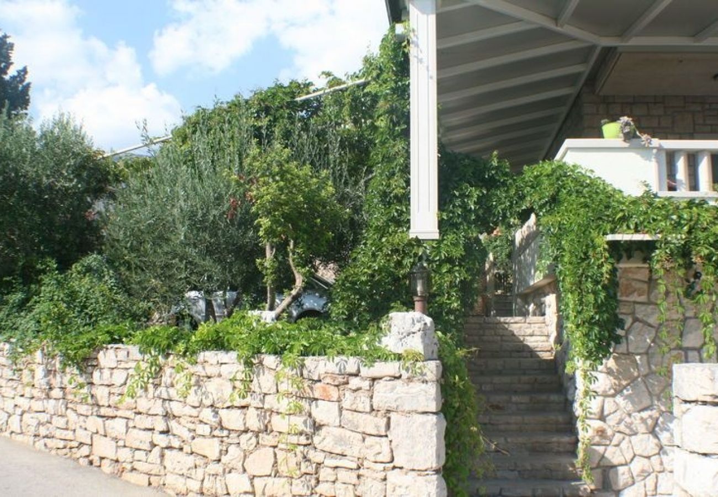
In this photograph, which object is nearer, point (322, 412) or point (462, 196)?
point (322, 412)

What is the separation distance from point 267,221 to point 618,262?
3788mm

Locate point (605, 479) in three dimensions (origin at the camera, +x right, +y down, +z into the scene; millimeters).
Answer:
(2481, 2331, 6410)

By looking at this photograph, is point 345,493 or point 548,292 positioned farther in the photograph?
point 548,292

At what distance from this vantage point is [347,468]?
17.0ft

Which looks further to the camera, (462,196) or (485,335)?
(485,335)

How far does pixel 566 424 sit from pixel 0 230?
329 inches

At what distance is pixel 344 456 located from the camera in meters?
5.19

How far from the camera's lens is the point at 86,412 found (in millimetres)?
7148

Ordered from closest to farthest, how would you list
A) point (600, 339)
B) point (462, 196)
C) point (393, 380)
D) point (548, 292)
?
point (393, 380) → point (600, 339) → point (462, 196) → point (548, 292)

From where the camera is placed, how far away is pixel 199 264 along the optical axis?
8.19 metres

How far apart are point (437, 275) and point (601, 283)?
177 centimetres

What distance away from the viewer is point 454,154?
7602 mm

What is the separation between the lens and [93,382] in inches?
278

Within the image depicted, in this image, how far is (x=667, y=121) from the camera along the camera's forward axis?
935 centimetres

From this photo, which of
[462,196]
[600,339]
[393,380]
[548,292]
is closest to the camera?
[393,380]

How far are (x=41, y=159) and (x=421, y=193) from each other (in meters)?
6.42

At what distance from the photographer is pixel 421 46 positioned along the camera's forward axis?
684 centimetres

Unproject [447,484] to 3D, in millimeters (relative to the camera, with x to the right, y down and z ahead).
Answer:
(721, 1915, 5168)

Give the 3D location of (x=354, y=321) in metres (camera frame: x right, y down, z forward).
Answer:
(-0.05, 0.82, 7.16)

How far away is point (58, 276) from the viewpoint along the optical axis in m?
8.91

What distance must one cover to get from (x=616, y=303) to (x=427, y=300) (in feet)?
6.45

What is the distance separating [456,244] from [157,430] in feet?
12.2
